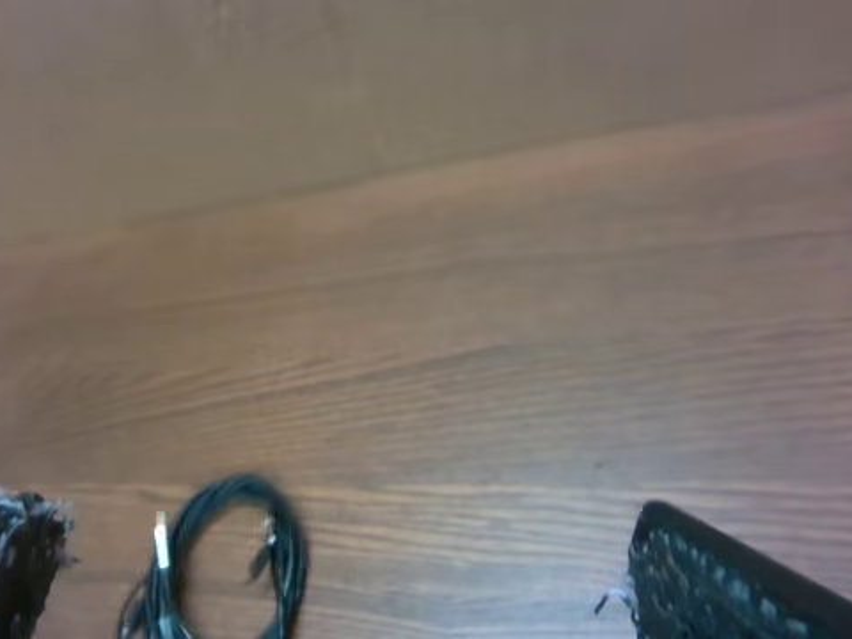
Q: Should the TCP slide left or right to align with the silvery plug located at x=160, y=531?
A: Left, I think.
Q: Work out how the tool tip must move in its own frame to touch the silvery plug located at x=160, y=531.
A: Go 15.6cm to the left, 27.7cm down and 27.4cm forward.
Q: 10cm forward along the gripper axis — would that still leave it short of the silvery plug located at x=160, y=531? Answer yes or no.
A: yes
